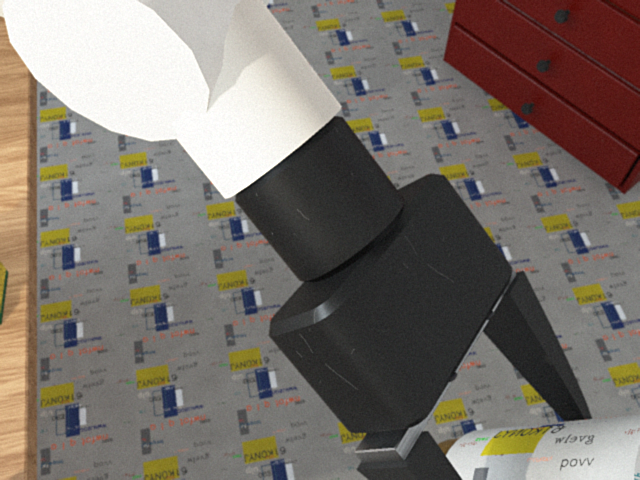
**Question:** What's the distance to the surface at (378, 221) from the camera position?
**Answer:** Approximately 24.4 cm.

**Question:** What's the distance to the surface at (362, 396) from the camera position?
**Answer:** Approximately 24.0 cm.

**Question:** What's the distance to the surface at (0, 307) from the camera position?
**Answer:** Approximately 69.7 cm.

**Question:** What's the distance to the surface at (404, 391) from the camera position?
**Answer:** Approximately 23.4 cm.

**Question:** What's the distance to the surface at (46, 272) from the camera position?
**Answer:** Approximately 150.6 cm.

